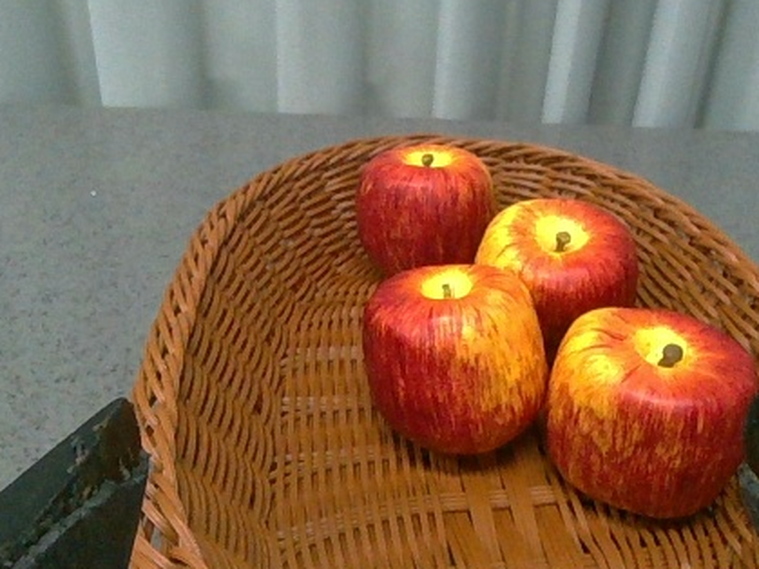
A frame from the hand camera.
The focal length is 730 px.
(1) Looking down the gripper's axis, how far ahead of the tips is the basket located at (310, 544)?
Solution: 0.084 meters
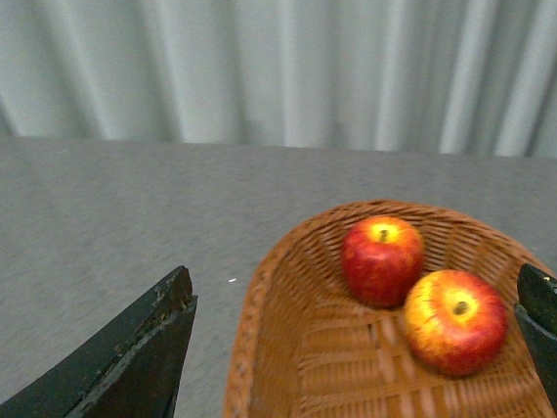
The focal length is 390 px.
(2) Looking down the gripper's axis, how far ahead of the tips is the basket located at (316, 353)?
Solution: 0.124 meters
